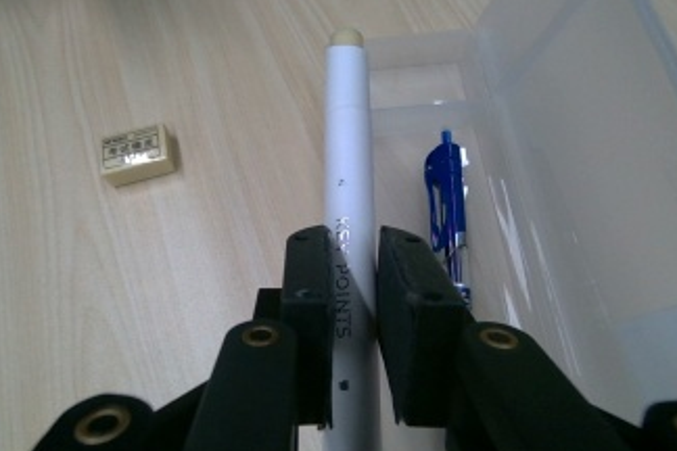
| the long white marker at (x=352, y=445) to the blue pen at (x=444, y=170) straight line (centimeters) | 14.6 |
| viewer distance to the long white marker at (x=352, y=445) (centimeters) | 7.7 |
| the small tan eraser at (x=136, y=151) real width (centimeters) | 3.2 |
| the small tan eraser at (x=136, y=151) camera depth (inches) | 8.4 |
